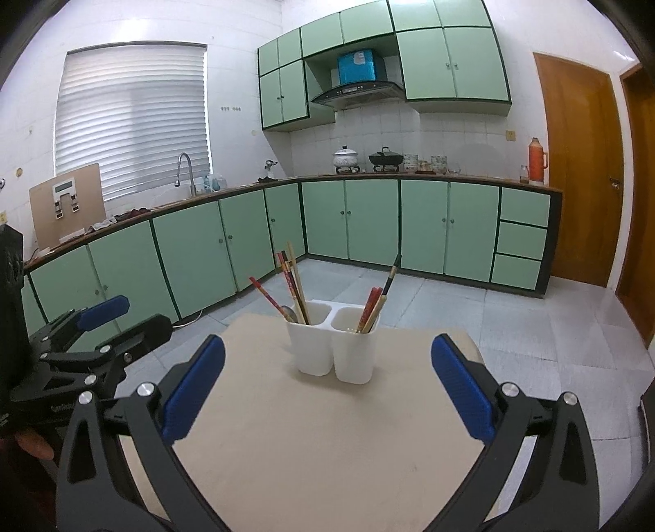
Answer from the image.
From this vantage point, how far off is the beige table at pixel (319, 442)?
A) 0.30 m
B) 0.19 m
A
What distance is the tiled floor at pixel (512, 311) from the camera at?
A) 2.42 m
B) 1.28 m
B
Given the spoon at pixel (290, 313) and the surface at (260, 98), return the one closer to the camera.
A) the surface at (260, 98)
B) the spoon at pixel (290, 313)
B
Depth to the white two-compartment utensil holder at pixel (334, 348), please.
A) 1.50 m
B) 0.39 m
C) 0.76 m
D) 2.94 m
B
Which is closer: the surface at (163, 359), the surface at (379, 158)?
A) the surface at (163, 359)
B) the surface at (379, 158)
A
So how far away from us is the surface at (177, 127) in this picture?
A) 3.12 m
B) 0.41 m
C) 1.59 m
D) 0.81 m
C
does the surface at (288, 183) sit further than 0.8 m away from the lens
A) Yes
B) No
A
